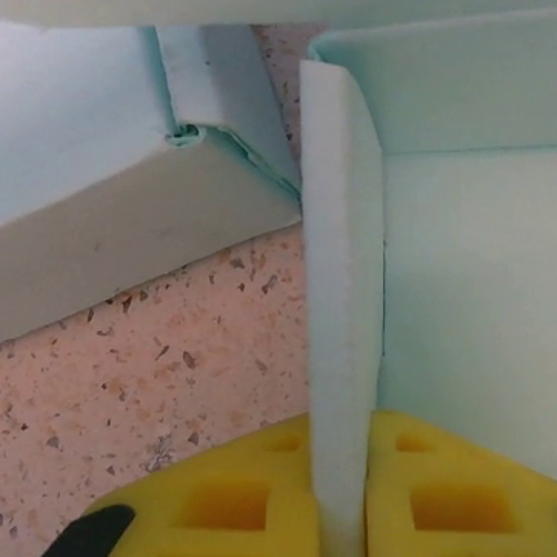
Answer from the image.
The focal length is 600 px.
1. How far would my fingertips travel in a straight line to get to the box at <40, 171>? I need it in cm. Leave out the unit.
6.1
